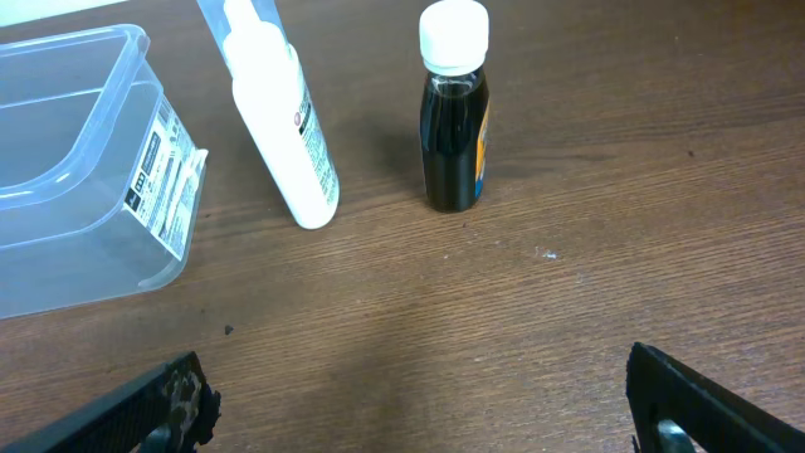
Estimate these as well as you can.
Would cropping away the left half of this picture keep the container located at (102, 159) in view?
Answer:
no
Pushing the white bottle located at (269, 87) from its right side in the image, would it travel toward the middle or the edge of the photo?
Answer:
the edge
For the white bottle located at (269, 87) to be deleted by the crop, which half of the frame should be trimmed off, left or right?
Answer:
left
